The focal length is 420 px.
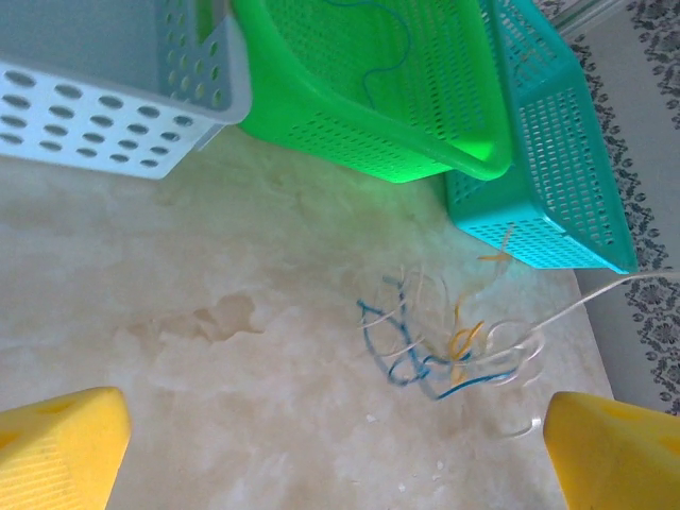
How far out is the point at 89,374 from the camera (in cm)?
19.6

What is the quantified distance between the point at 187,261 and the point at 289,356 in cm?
8.7

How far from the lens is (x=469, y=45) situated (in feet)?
1.287

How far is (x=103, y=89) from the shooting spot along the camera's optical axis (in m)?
0.154

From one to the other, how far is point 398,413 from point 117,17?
0.329 metres

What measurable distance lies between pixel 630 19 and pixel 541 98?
216mm

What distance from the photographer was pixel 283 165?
0.315m

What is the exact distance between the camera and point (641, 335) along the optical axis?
0.638m

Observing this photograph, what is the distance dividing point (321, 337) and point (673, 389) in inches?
24.21

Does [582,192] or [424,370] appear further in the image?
[582,192]

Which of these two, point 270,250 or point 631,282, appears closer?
point 270,250

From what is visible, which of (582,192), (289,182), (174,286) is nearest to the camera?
(174,286)

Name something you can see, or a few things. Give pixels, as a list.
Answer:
- cables [447,343]

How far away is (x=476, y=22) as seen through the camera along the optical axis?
39.4 cm

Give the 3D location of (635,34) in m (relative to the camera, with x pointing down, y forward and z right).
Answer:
(-0.354, 0.654, 0.479)

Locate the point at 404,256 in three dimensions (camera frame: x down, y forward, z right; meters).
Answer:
(-0.002, 0.377, 0.064)

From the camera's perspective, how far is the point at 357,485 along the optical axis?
0.273 meters

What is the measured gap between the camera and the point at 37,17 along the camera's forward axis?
0.740ft
